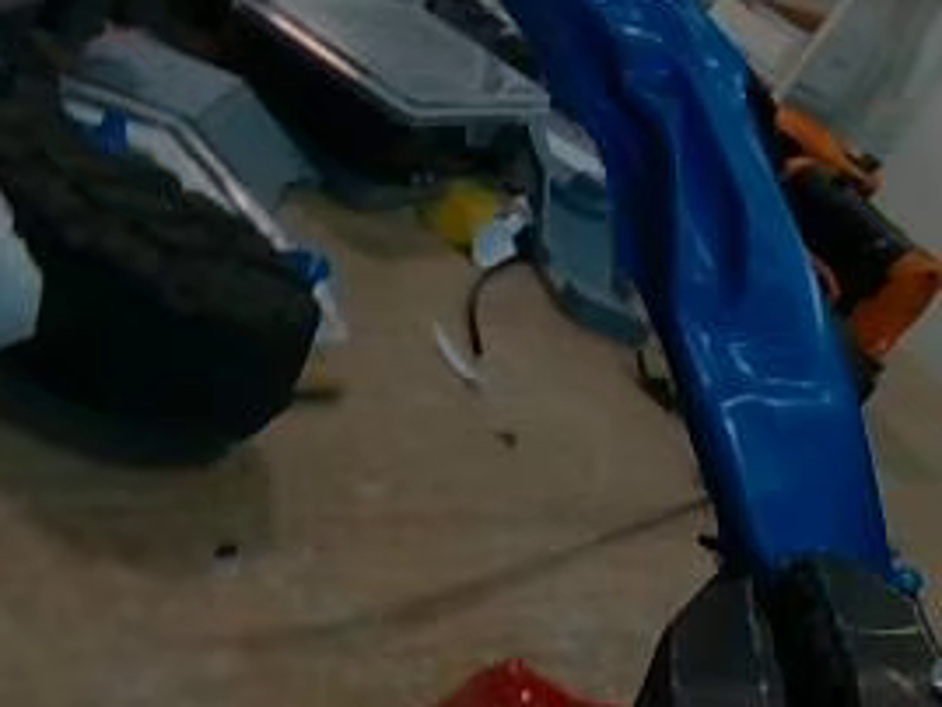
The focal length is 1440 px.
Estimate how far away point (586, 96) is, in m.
0.133
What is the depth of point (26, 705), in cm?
24.1
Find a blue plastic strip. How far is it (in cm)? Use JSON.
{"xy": [642, 68], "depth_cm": 13.0}
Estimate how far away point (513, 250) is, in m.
0.568
